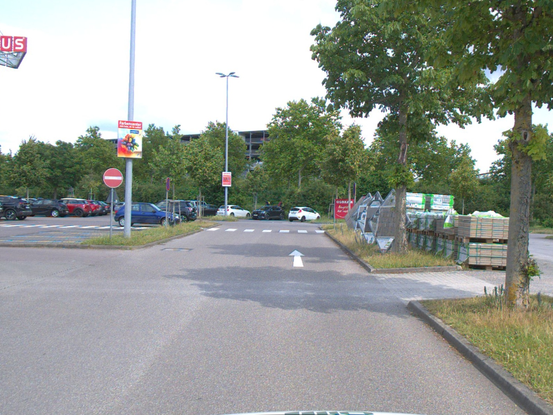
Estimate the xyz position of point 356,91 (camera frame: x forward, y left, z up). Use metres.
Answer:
(14.65, -2.11, 2.92)

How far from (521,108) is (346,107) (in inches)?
379

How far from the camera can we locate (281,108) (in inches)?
2990

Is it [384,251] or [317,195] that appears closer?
[384,251]

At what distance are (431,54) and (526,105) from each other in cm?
166

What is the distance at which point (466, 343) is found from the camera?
5.82 meters

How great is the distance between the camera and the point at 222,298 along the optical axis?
8908 mm

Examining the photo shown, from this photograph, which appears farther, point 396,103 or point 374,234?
point 374,234

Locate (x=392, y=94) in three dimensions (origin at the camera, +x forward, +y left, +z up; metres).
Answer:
(15.62, -3.26, 3.03)

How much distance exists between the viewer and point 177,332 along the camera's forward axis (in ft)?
22.1

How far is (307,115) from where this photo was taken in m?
74.5

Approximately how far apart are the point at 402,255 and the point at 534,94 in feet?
24.4

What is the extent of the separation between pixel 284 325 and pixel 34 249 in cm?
1243

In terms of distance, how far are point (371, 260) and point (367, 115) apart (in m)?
3.91

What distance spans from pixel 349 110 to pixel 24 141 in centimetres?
4303

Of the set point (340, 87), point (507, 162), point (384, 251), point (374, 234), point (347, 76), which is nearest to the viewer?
point (347, 76)

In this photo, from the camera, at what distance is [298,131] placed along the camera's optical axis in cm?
7548

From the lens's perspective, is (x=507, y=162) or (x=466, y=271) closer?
(x=466, y=271)

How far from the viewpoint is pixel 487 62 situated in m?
7.28

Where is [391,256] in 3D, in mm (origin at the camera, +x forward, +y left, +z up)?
(13792, -2869, -1172)

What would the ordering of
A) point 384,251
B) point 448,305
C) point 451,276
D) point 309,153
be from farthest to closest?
point 309,153, point 384,251, point 451,276, point 448,305

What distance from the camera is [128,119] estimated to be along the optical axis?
19.8 metres

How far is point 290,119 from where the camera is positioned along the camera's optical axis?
75381mm
